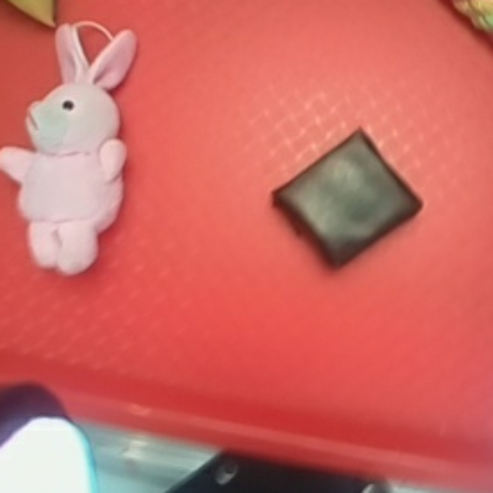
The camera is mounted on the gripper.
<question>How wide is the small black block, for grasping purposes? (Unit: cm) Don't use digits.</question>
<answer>Four centimetres</answer>
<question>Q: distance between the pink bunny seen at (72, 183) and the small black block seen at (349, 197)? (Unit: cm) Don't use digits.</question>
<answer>Eleven centimetres</answer>
